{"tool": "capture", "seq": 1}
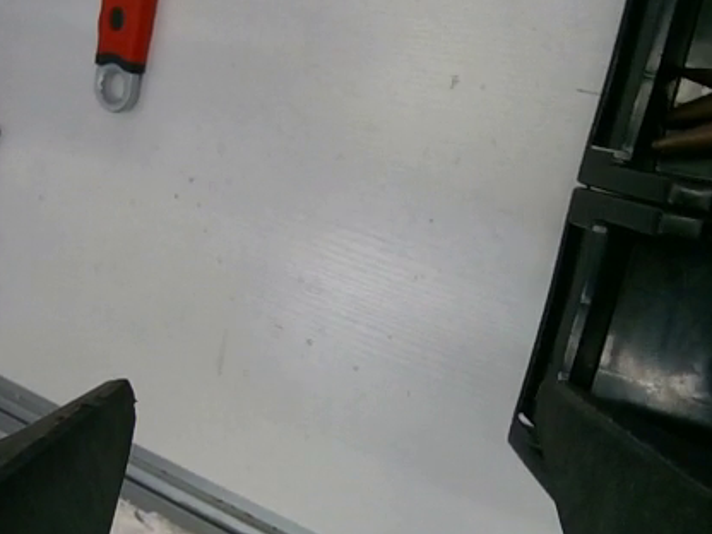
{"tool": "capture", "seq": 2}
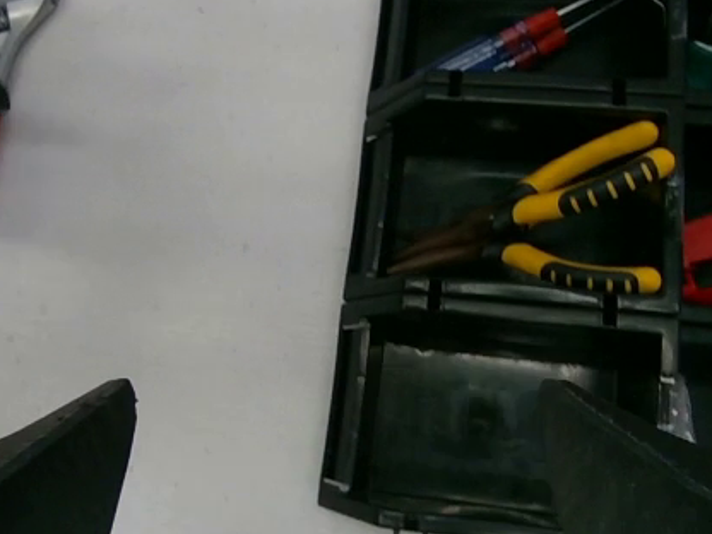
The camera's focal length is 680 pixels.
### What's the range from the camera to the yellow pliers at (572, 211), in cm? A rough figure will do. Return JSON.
{"answer_cm": 36}

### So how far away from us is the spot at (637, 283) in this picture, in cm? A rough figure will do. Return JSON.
{"answer_cm": 34}

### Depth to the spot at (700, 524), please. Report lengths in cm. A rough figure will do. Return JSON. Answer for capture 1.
{"answer_cm": 8}

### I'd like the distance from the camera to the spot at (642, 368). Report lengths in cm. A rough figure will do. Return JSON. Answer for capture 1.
{"answer_cm": 30}

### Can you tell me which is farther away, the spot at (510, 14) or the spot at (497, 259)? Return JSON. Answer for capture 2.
{"answer": "spot at (510, 14)"}

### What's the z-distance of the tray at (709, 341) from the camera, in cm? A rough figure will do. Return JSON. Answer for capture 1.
{"answer_cm": 29}

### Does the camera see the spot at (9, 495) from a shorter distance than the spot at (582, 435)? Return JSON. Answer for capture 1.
{"answer": true}

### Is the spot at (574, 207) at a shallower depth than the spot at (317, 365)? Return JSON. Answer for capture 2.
{"answer": true}

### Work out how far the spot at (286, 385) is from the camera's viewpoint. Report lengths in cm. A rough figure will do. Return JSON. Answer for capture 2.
{"answer_cm": 42}

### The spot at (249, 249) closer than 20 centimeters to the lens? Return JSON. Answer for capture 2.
{"answer": false}

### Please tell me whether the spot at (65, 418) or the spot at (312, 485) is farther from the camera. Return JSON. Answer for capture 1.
{"answer": "spot at (312, 485)"}

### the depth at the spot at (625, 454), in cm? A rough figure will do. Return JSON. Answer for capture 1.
{"answer_cm": 10}

